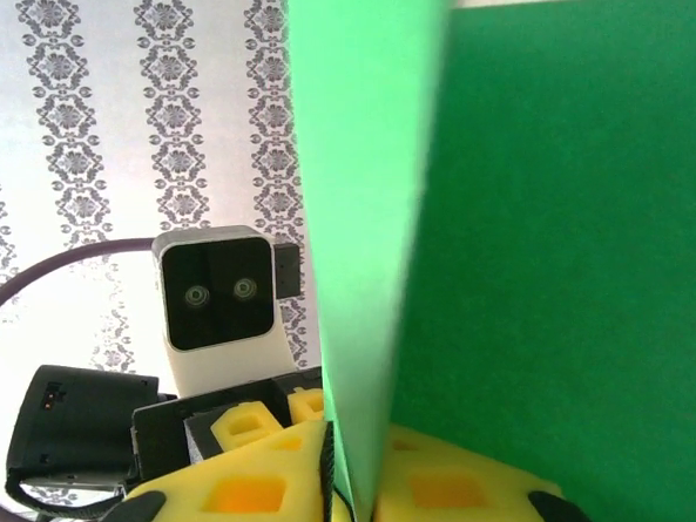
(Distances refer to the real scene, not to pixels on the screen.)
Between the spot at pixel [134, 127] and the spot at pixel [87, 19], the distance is 0.134 m.
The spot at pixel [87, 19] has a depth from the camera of 0.564 m.
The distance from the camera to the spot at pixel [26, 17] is 0.551 m.
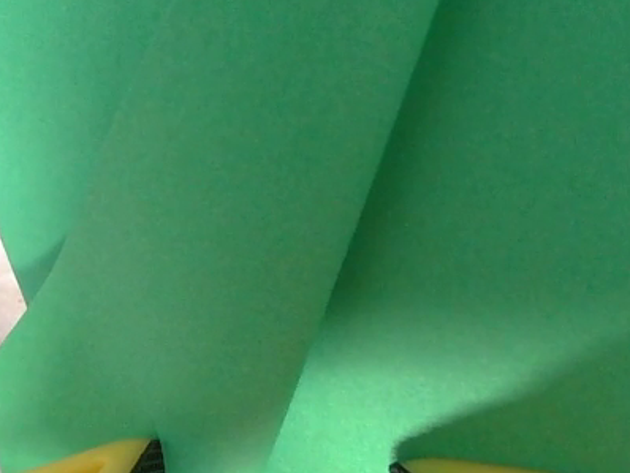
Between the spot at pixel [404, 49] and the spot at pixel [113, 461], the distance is 0.062 m.
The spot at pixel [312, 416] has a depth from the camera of 0.090 m.
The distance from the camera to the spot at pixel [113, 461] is 0.081 m.
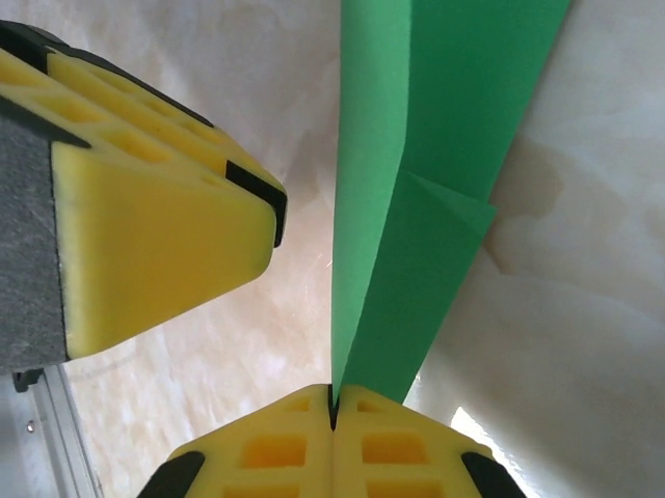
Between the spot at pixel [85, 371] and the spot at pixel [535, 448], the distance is 0.266 m.
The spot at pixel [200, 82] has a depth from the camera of 0.179 m.
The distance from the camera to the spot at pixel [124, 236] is 0.063 m.
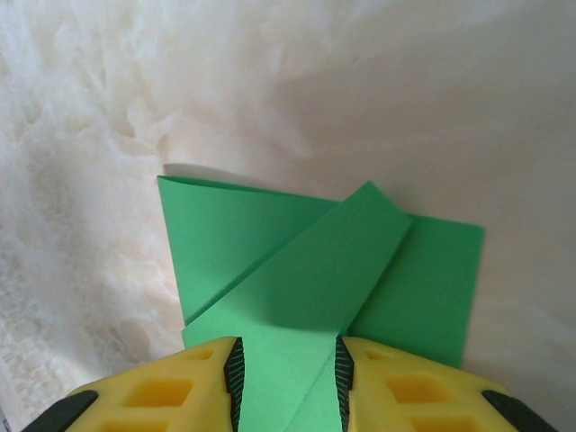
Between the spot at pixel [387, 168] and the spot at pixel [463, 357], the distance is 0.044 m.
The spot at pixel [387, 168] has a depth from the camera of 0.073 m.
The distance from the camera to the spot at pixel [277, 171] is 0.090 m.
